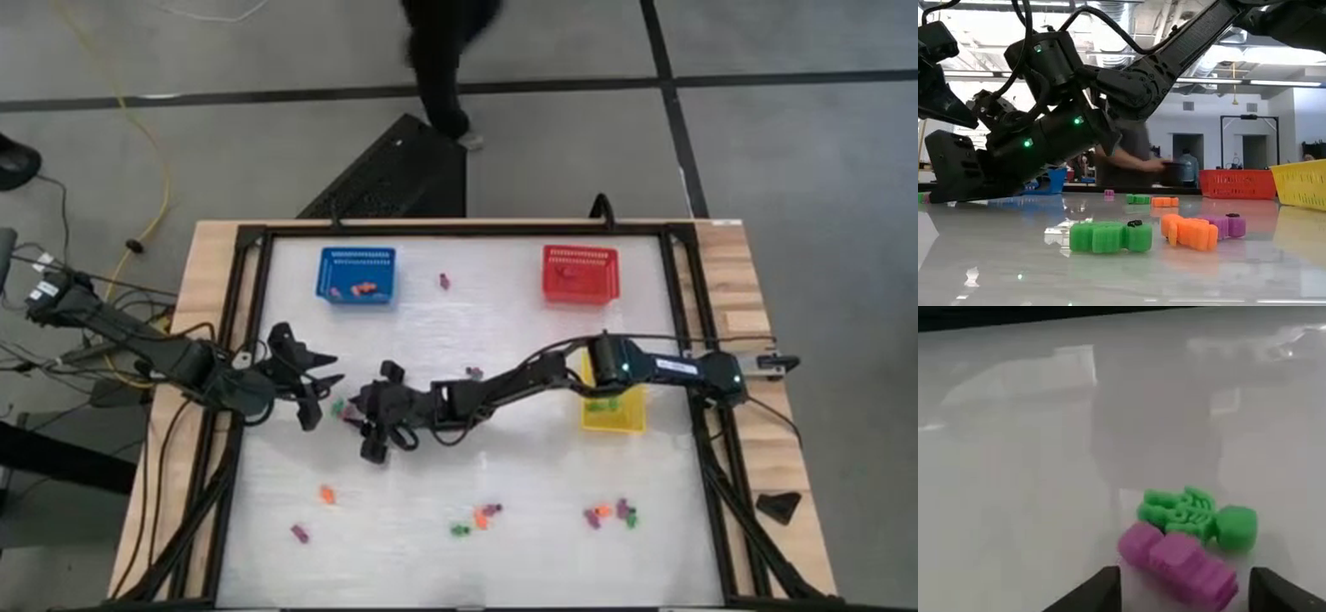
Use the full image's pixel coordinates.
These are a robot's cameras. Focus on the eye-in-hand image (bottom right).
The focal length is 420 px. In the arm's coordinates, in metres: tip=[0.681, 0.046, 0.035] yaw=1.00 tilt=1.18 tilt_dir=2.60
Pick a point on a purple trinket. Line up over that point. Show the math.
Purple trinket: at (1178, 567)
Spot straight below the gripper: (1185, 585)
Offset right in the image ≈ -0.001 m
Offset up in the image ≈ 0.004 m
Image right, in the arm's axes = (cos(yaw), sin(yaw)) = (cos(1.00), sin(1.00)) = (0.540, 0.841)
Image up, in the arm's axes = (-sin(yaw), cos(yaw)) = (-0.841, 0.540)
Move = offset right · image right + offset up · image up = -0.001 · (0.540, 0.841) + 0.004 · (-0.841, 0.540) = (-0.004, 0.001) m
Target = tip + move = (0.681, 0.046) + (-0.004, 0.001) = (0.677, 0.047) m
Distance to move = √((-0.004)² + 0.001²) = 0.004 m
Lined up to begin with (within 0.02 m)? 0.004 < 0.02, so yes
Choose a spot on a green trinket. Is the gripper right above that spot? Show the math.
Green trinket: at (1193, 521)
Spot straight below the gripper: (1185, 585)
Offset right in the image ≈ 0.005 m
Offset up in the image ≈ 0.022 m
Image right, in the arm's axes = (cos(yaw), sin(yaw)) = (cos(1.00), sin(1.00)) = (0.540, 0.841)
Image up, in the arm's axes = (-sin(yaw), cos(yaw)) = (-0.841, 0.540)
Move = offset right · image right + offset up · image up = 0.005 · (0.540, 0.841) + 0.022 · (-0.841, 0.540) = (-0.016, 0.016) m
Target = tip + move = (0.681, 0.046) + (-0.016, 0.016) = (0.665, 0.062) m
Distance to move = √((-0.016)² + 0.016²) = 0.023 m
Lined up (within 0.02 m)? 0.023 ≥ 0.02, so no
